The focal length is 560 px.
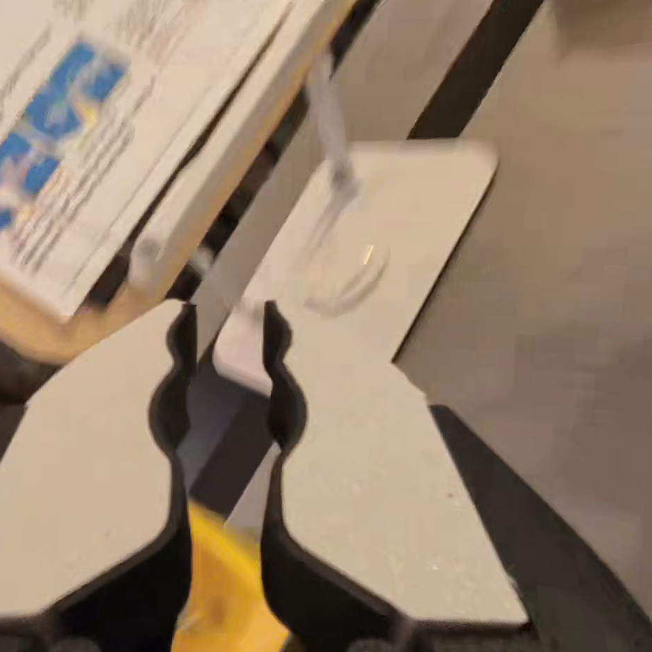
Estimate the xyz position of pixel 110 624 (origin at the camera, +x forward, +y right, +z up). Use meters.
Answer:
(0.063, -0.026, -0.036)

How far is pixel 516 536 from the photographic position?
0.076 metres

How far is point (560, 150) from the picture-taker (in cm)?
40.7

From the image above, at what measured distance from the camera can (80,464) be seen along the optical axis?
0.249 feet

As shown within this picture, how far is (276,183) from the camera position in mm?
557

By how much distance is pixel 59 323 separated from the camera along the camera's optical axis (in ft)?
0.904

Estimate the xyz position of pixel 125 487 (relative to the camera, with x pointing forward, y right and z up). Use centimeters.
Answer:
(7.3, -2.8, -2.2)

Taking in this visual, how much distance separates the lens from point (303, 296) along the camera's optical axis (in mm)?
449

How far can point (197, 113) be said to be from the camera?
0.301 m

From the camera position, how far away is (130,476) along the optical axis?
7.5cm

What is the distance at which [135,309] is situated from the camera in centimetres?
28.5
